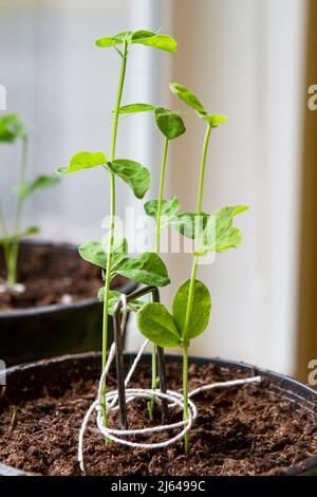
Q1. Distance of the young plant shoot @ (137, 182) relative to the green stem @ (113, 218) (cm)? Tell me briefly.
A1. The green stem @ (113, 218) and the young plant shoot @ (137, 182) sit about 2.4 cm from each other.

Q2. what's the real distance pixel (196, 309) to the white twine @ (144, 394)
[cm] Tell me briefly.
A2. Pixel (196, 309) and the white twine @ (144, 394) sit about 5.8 cm from each other.

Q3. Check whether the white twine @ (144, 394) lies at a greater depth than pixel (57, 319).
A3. No

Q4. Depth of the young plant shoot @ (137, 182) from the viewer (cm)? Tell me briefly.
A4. In this image, the depth of the young plant shoot @ (137, 182) is roughly 49.4 cm.

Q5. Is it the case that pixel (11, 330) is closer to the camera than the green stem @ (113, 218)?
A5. No

